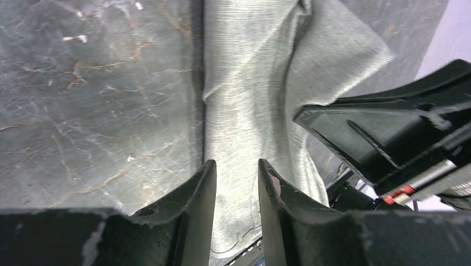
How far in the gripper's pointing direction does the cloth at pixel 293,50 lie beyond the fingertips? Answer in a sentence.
In the gripper's forward direction, the gap from the tips to the cloth at pixel 293,50 measures 9.1 cm.

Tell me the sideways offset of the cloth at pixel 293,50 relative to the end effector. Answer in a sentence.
Centering the tool tip on the cloth at pixel 293,50 calls for a sideways translation of 4.6 cm to the right.

